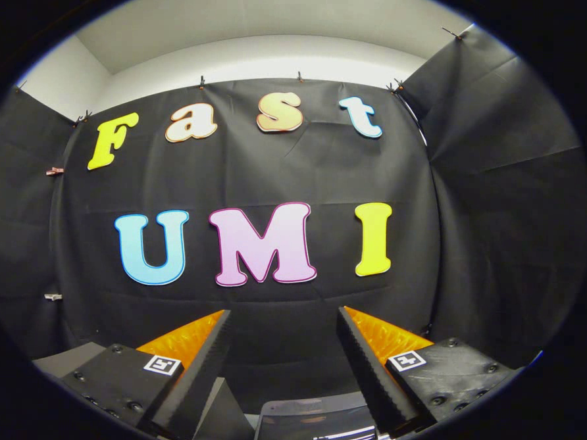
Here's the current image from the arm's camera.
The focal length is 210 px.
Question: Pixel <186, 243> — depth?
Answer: Roughly 66.7 centimeters

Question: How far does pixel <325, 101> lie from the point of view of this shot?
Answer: Roughly 79.6 centimeters

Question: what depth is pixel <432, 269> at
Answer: Roughly 76.0 centimeters

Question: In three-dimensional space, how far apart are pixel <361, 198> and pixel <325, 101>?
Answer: Roughly 52.3 centimeters

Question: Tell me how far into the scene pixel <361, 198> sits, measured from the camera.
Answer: Roughly 76.3 centimeters

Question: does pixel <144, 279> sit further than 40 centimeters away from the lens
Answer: Yes

